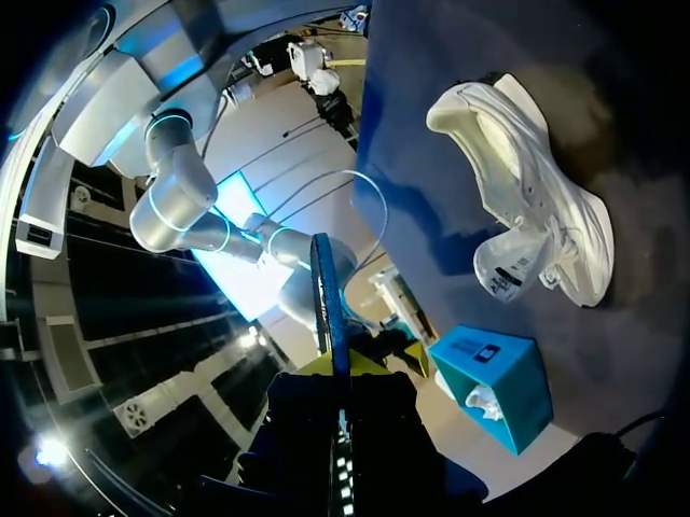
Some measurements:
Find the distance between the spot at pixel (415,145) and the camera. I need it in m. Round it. 0.39 meters
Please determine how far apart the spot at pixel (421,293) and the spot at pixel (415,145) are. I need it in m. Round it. 0.63 meters
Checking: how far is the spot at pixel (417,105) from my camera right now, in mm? 303 millimeters
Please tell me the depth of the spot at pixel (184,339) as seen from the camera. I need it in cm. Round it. 361 centimeters
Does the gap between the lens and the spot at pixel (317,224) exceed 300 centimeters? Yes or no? No
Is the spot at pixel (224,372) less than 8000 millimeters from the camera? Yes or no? Yes
